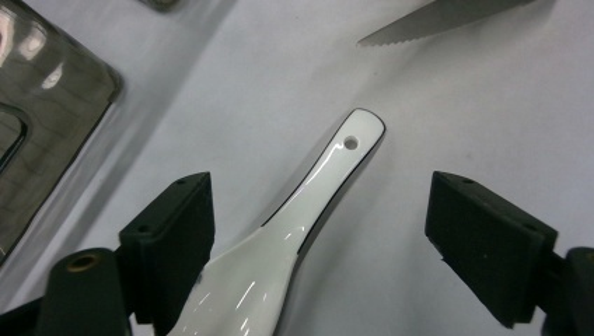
From where the picture was taken, the spot at (93, 186) is about 0.143 m away.
Along the camera's viewing axis, the spoon at (294, 231) is 0.128 m out.
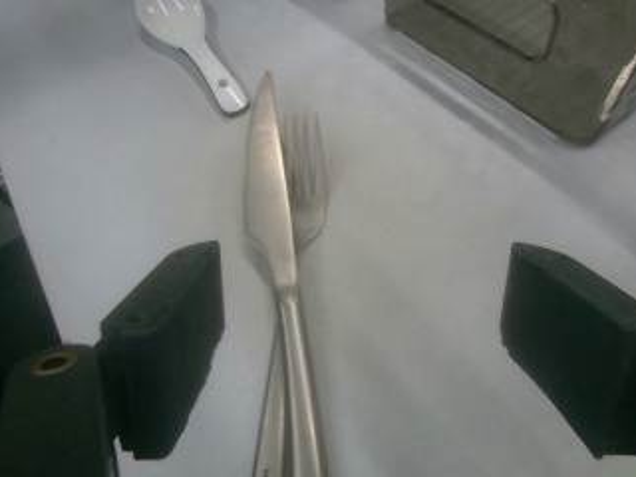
From where the picture was taken, the fork at (305, 195) is about 0.214 m away.
Along the camera's viewing axis, the knife at (273, 217) is 0.191 m out.
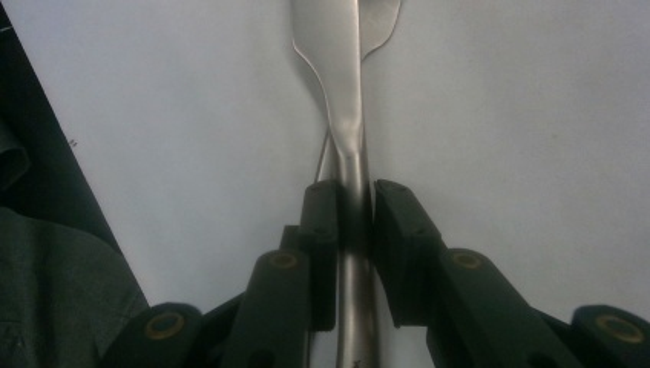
From where the picture was taken, the blade at (334, 62) is about 0.091 m away.
Along the camera's viewing axis, the fork at (380, 22) is 0.101 m out.
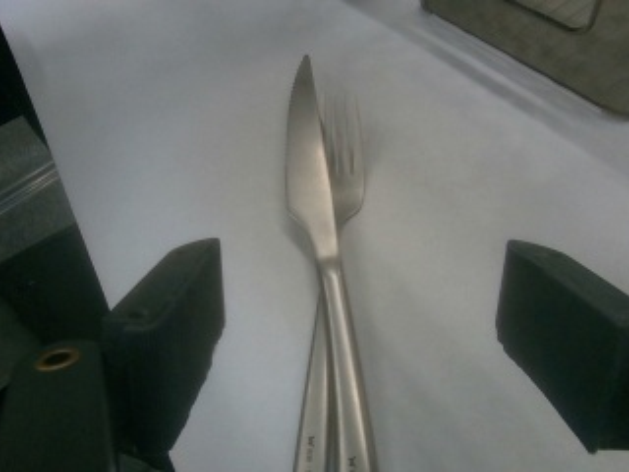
From where the picture was taken, the spot at (484, 368) is about 0.156 m away.
Along the camera's viewing axis, the fork at (346, 164) is 0.218 m out.
